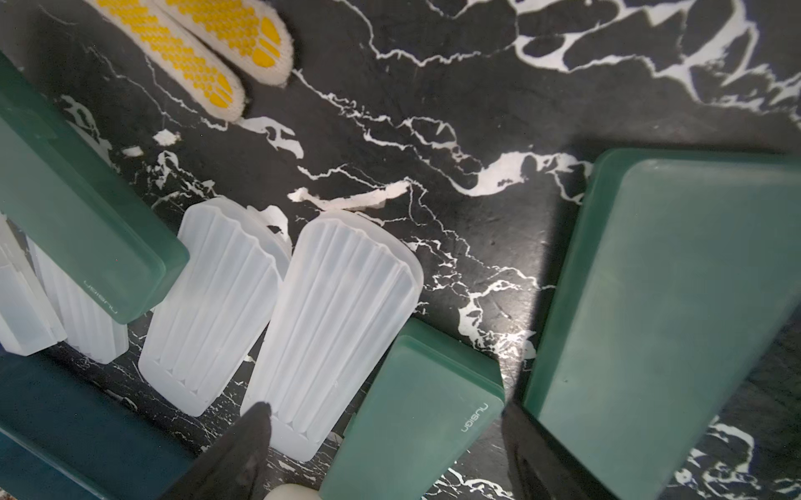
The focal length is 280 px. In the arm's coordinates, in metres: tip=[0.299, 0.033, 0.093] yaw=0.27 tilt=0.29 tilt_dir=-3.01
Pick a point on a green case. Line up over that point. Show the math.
Green case: pixel (432, 403)
Where the gripper would land: (430, 286)
Gap right in the picture ≈ 0.008 m
Gap up in the picture ≈ -0.059 m
Picture right, in the arm's axes = (cos(yaw), sin(yaw)) = (cos(0.27), sin(0.27)) = (0.964, 0.267)
Picture up, in the arm's axes = (-sin(yaw), cos(yaw)) = (-0.267, 0.964)
Move = gap right · picture right + gap up · picture up = 0.008 · (0.964, 0.267) + (-0.059) · (-0.267, 0.964) = (0.023, -0.055) m
New position = tip + move = (0.299, 0.033) + (0.023, -0.055) = (0.322, -0.022) m
Length of the move = √(0.023² + (-0.055)²) = 0.060 m
Lined up already (within 0.02 m)? 0.060 ≥ 0.02, so no
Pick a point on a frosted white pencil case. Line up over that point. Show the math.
Frosted white pencil case: pixel (351, 290)
Where the gripper would land: (430, 286)
Gap right in the picture ≈ -0.045 m
Gap up in the picture ≈ -0.002 m
Picture right, in the arm's axes = (cos(yaw), sin(yaw)) = (cos(0.27), sin(0.27)) = (0.964, 0.267)
Picture up, in the arm's axes = (-sin(yaw), cos(yaw)) = (-0.267, 0.964)
Move = gap right · picture right + gap up · picture up = -0.045 · (0.964, 0.267) + (-0.002) · (-0.267, 0.964) = (-0.043, -0.014) m
New position = tip + move = (0.299, 0.033) + (-0.043, -0.014) = (0.256, 0.019) m
Length of the move = √((-0.043)² + (-0.014)²) = 0.045 m
Lined up already (within 0.02 m)? 0.045 ≥ 0.02, so no
